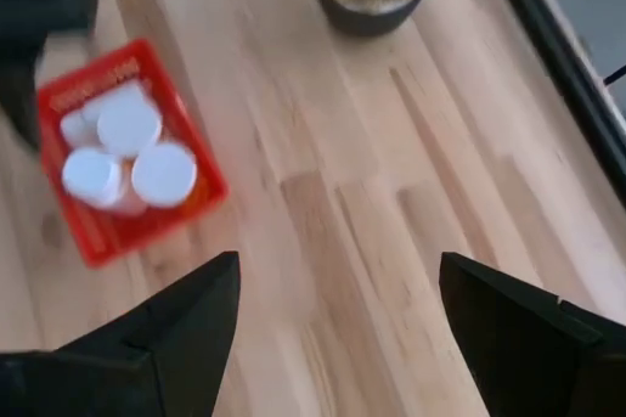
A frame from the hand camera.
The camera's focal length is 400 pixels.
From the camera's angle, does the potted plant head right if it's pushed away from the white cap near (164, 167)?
Yes
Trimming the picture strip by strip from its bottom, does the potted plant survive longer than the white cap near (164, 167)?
Yes
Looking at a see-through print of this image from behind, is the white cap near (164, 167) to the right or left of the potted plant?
Right
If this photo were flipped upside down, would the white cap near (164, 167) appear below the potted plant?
No
